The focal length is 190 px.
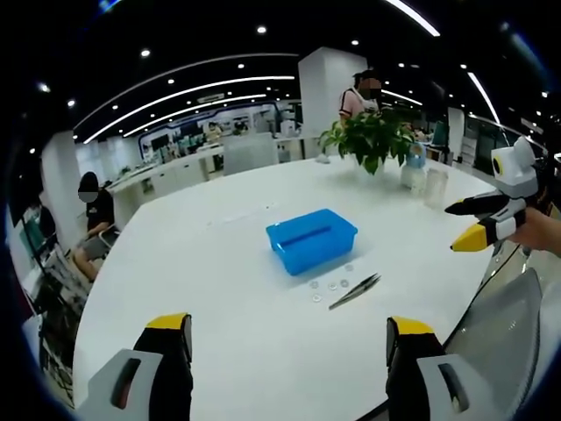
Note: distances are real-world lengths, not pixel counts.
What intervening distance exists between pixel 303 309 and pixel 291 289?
1.91 inches

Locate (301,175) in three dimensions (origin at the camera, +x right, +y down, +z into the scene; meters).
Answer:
(0.046, -0.238, 0.866)

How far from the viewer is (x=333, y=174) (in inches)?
33.89

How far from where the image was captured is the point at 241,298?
0.316 meters

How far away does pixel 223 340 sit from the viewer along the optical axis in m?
0.242

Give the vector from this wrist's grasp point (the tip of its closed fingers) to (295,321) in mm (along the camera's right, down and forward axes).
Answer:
(3, 96, 156)

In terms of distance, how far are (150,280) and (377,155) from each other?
832 millimetres

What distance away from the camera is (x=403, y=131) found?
1.856 feet

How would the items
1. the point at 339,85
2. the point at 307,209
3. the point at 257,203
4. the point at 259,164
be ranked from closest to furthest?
the point at 307,209 < the point at 257,203 < the point at 259,164 < the point at 339,85

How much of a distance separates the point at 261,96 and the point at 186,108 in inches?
75.67

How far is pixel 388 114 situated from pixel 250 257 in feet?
2.318

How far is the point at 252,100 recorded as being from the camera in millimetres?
3743

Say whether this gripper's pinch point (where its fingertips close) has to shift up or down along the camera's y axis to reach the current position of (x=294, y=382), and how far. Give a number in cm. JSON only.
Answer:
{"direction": "down", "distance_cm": 15.3}

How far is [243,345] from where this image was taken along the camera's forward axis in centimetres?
23.7

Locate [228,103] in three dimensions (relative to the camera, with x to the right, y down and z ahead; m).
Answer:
(-1.547, -2.998, 3.625)

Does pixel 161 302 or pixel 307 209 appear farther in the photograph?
pixel 307 209

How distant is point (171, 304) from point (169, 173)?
230.6 cm

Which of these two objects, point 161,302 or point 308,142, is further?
point 308,142

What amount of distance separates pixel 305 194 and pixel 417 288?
50.2cm

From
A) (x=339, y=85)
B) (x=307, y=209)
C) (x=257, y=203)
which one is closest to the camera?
(x=307, y=209)

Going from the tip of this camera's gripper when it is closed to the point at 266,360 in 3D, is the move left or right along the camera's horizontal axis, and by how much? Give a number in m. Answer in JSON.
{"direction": "left", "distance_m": 0.041}

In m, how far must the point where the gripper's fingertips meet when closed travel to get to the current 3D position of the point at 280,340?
0.173

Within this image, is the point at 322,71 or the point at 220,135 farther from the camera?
the point at 220,135

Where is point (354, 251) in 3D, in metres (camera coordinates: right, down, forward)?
(0.141, 0.058, 0.397)

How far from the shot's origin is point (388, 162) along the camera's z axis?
102.7cm

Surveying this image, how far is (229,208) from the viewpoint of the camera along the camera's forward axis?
638mm

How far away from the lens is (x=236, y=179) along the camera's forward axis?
92.7cm
